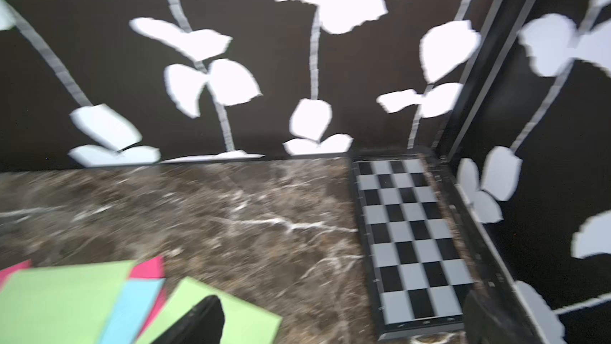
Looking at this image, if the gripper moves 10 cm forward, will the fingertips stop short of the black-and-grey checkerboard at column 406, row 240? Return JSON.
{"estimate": true}
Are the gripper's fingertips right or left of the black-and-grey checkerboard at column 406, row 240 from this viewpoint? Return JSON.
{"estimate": "left"}
